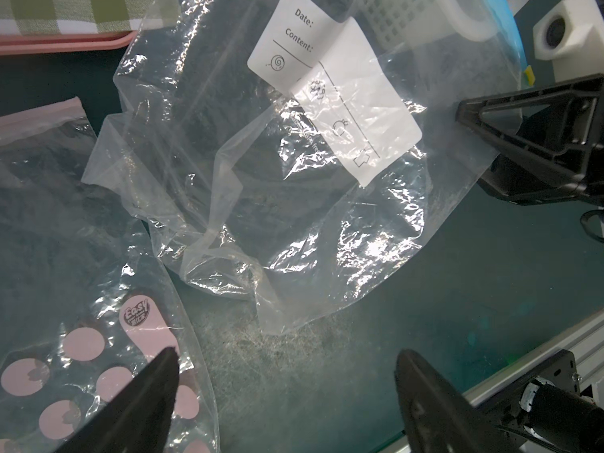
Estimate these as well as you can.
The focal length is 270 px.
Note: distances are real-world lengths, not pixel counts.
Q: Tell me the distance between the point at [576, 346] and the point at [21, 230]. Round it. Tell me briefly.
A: 0.68 metres or so.
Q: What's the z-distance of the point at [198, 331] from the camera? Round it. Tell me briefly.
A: 0.23 metres or so.
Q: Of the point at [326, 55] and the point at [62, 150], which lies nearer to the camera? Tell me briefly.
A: The point at [326, 55] is closer to the camera.
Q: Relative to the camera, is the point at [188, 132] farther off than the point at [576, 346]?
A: no
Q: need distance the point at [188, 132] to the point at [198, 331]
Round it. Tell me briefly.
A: It comes to 0.16 metres.
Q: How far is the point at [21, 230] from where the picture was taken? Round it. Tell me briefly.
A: About 0.18 metres.
